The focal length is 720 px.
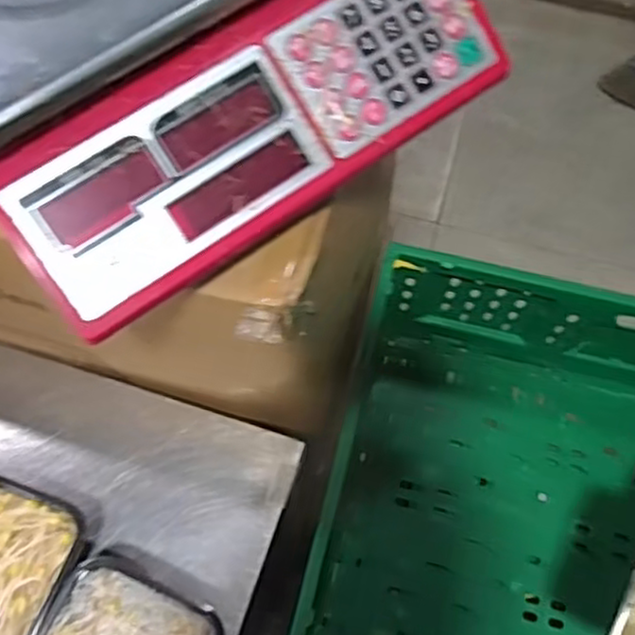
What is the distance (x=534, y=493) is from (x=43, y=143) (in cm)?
64.5

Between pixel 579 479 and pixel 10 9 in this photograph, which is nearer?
pixel 10 9

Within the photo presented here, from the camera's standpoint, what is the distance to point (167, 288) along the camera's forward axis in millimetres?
387

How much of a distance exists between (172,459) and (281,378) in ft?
0.432

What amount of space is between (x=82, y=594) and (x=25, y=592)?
45 millimetres

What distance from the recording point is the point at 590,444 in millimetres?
818

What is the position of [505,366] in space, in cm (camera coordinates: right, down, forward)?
(22.6, 6.0, 85.8)

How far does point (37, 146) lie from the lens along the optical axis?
1.181 feet

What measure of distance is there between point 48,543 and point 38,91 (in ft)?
1.111

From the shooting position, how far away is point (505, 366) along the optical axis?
85.8 cm

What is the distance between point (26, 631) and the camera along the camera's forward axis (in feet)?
1.682

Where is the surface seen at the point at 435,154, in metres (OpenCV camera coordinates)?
(0.270, -0.369, 1.640)

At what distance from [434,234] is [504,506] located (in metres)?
0.928

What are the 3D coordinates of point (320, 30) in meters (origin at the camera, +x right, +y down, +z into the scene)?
(0.002, -0.160, 0.405)

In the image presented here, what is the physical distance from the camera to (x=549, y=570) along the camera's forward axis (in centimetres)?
76.4

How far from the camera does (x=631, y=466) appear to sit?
811 mm

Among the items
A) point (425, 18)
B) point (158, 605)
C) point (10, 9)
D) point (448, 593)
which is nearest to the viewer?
point (10, 9)

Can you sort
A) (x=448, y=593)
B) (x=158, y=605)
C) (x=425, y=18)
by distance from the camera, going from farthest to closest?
(x=448, y=593)
(x=158, y=605)
(x=425, y=18)

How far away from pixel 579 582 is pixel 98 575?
51.5 centimetres

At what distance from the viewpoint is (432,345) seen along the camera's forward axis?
860mm

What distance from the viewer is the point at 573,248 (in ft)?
5.560

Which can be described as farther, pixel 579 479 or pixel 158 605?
pixel 579 479

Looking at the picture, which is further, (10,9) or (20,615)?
(20,615)
